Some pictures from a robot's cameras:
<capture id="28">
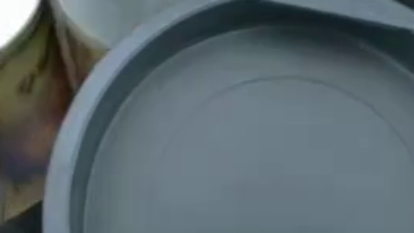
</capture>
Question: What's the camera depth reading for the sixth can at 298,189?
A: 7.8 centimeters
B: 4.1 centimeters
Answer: A

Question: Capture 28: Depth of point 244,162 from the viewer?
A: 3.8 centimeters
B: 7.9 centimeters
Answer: B

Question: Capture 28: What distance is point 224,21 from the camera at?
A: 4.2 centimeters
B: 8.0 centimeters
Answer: B

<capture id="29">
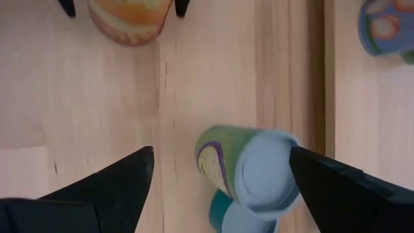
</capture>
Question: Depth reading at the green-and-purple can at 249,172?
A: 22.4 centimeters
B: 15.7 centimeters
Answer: B

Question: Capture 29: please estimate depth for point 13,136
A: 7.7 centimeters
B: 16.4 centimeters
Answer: B

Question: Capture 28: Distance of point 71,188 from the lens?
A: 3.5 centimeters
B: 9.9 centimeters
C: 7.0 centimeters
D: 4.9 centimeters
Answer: C

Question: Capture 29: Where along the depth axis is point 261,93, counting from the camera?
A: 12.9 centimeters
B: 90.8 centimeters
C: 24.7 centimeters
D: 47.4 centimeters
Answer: C

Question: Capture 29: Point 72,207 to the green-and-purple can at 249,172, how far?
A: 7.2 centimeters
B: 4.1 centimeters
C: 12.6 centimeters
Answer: C

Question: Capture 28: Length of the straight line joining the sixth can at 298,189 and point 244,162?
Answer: 0.9 centimeters

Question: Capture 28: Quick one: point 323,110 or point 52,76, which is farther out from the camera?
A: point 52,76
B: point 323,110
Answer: A

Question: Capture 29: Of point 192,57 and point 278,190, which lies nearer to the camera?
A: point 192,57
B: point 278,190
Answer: B

